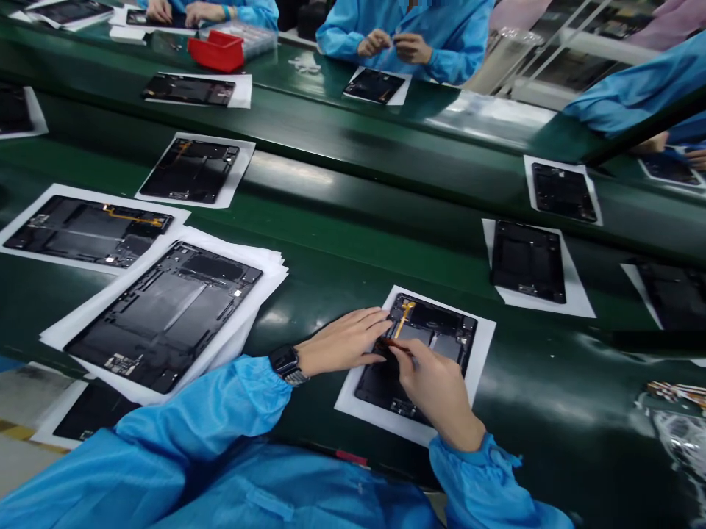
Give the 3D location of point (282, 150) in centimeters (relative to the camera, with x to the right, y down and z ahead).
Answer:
(-17.8, -37.8, 55.4)

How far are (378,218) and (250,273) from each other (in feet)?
1.067

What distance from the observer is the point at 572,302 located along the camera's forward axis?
1.842 ft

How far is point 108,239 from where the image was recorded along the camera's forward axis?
336 millimetres

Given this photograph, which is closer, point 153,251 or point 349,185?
point 153,251

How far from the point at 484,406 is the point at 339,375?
0.795 ft

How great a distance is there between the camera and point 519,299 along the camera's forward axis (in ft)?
1.708

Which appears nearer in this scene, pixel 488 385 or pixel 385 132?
pixel 488 385

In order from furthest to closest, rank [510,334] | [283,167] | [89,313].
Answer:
[283,167] > [510,334] > [89,313]

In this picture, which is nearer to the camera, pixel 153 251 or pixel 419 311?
pixel 153 251

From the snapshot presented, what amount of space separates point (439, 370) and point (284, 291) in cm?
27.0

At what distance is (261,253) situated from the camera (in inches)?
14.59

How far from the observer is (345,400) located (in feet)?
1.110

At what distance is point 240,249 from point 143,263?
144 millimetres

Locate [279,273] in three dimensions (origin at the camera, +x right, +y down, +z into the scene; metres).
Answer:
(-0.116, 0.019, 0.341)

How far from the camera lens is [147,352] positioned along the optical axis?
0.246 m

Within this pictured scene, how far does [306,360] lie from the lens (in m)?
0.292

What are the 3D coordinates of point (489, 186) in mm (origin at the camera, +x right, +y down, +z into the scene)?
(339, -264, 676)

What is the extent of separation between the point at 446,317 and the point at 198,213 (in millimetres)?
552

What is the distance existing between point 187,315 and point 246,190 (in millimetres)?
373

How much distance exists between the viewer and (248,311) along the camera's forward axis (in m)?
0.305

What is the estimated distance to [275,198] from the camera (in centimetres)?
48.3

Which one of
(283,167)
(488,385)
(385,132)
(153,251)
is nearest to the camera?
(153,251)
